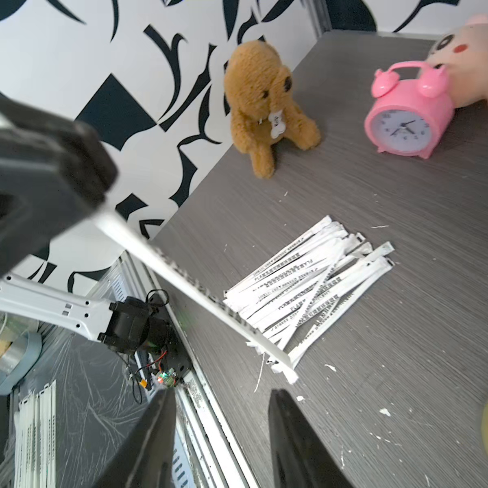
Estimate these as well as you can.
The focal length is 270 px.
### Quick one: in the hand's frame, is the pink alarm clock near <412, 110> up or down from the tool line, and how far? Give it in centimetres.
Up 7.6cm.

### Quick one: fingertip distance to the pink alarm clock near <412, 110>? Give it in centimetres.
42.8cm.

